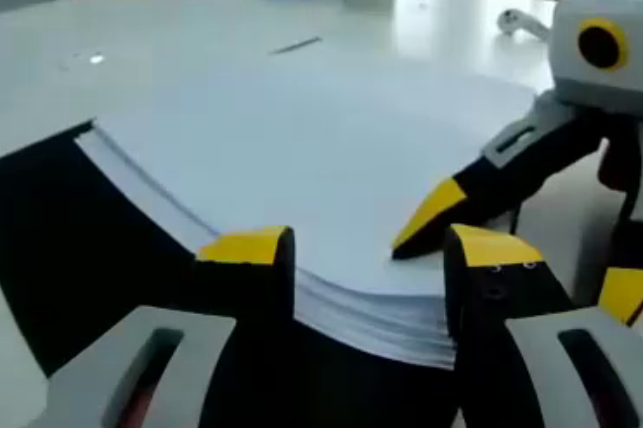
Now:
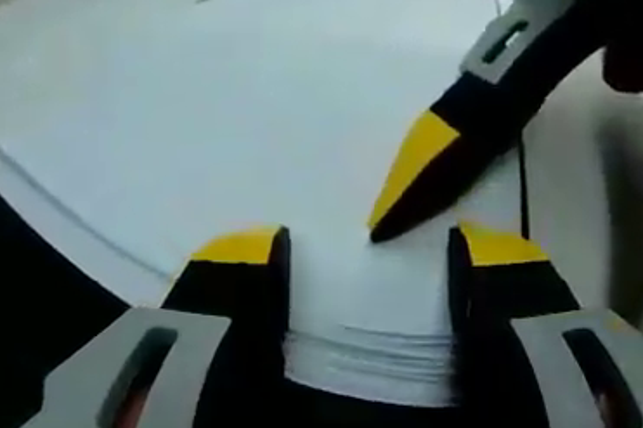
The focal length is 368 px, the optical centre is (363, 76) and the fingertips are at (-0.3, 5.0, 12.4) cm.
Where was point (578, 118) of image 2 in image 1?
[574, 201]
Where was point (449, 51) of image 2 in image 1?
[477, 135]
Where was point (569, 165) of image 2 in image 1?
[556, 234]
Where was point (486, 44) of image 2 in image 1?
[501, 138]
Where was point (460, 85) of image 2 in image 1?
[477, 164]
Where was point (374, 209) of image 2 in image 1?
[397, 237]
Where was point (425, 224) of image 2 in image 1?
[433, 253]
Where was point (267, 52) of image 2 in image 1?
[338, 107]
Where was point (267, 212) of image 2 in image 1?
[302, 217]
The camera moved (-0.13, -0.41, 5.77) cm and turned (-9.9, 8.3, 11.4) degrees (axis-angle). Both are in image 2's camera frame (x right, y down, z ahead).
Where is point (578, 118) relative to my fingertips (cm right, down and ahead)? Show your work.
Match in image 1: (574, 201)
Lens distortion: too large to triangulate
Depth ~ 18.4 cm
Right of the camera ~ 12.3 cm
Down from the camera ~ 2.4 cm
Offset = (right, down, depth) - fingertips = (12.3, 2.4, 18.4) - (-0.3, 5.0, 12.4) = (12.6, -2.6, 6.0) cm
Between the fingers? no
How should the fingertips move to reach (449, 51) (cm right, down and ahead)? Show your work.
Match in image 1: (477, 135)
Lens distortion: too large to triangulate
Depth ~ 25.7 cm
Right of the camera ~ 6.2 cm
Down from the camera ~ -1.8 cm
Offset = (right, down, depth) - fingertips = (6.2, -1.8, 25.7) - (-0.3, 5.0, 12.4) = (6.5, -6.8, 13.3) cm
Between the fingers? no
